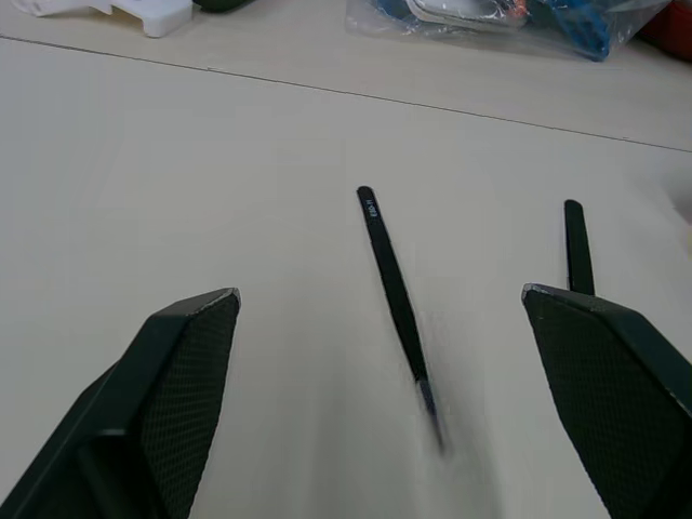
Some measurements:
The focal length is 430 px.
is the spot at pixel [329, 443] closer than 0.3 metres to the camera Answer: Yes.
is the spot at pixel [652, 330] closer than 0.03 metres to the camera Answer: No.
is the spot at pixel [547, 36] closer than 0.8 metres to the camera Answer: Yes.
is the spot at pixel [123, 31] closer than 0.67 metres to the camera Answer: Yes.
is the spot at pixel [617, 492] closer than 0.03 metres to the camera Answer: No.
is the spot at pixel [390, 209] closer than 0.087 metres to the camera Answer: No.
